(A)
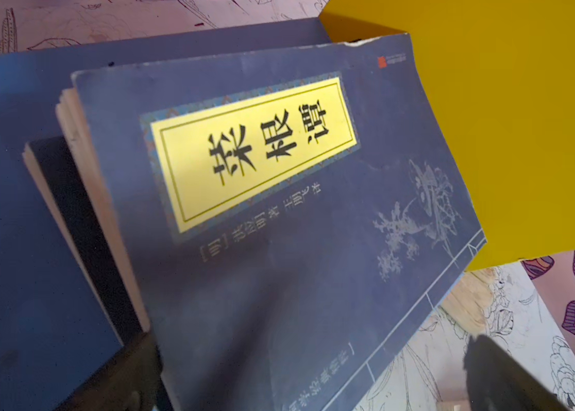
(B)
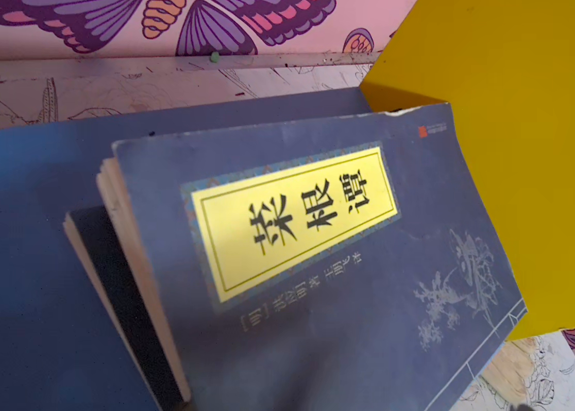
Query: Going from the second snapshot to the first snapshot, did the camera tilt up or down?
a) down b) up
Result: a) down
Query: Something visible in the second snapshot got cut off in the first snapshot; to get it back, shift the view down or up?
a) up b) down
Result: a) up
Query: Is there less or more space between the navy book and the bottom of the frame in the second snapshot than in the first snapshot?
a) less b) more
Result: a) less
